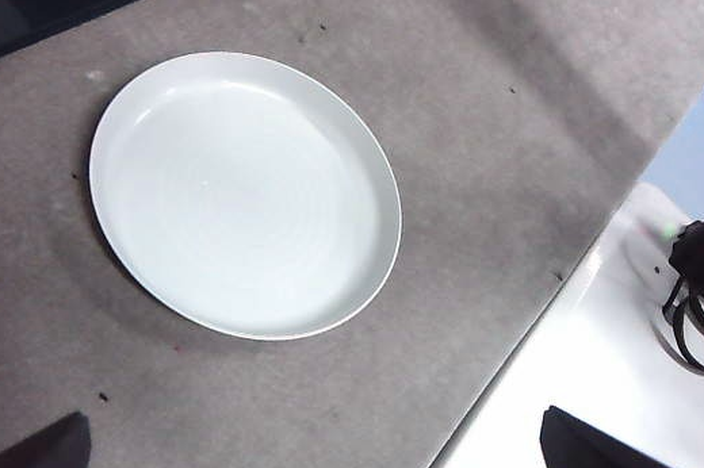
From the image, the width of the plate at <243, 195> is estimated at 18.8 centimeters.
The z-distance from the camera to the plate at <243, 195> is 37.1 centimeters.
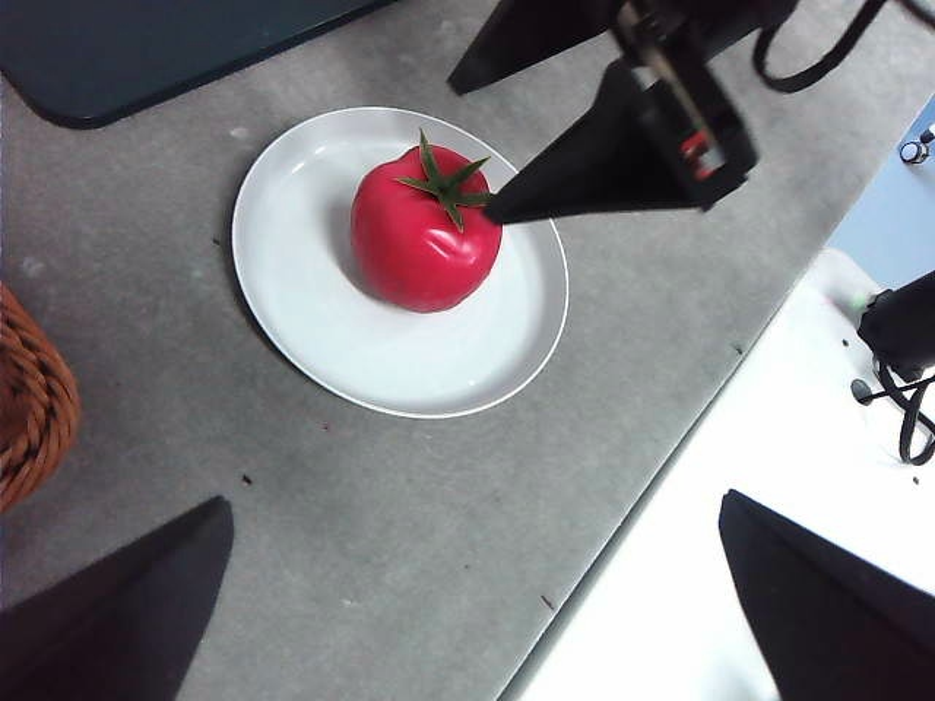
From the image, the width of the tomato at <417, 241> is estimated at 7.5 centimeters.
The z-distance from the camera to the tomato at <417, 241> is 31.2 centimeters.
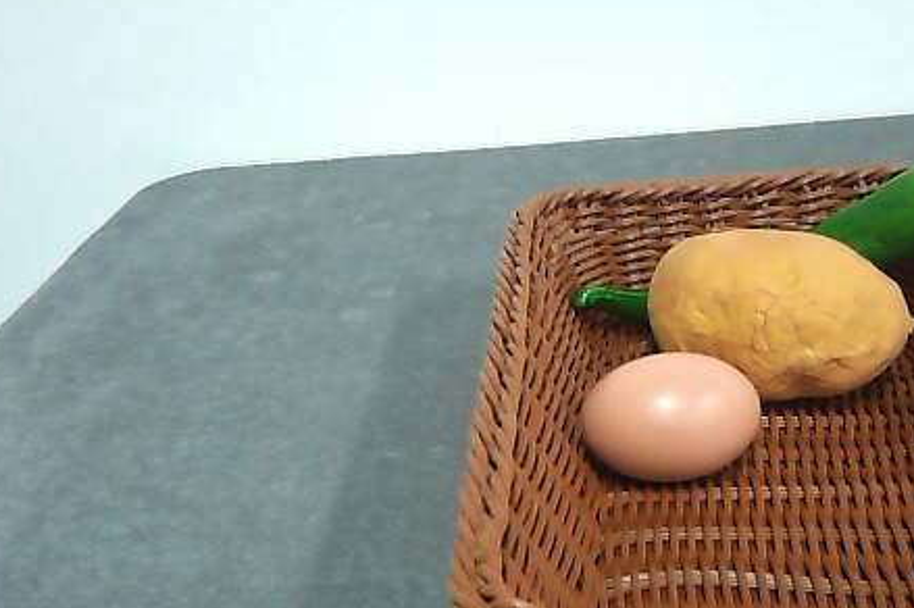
From the image, the width of the pale egg at <671, 413> is estimated at 5.9 centimeters.
The z-distance from the camera to the pale egg at <671, 413> is 30.2 centimeters.
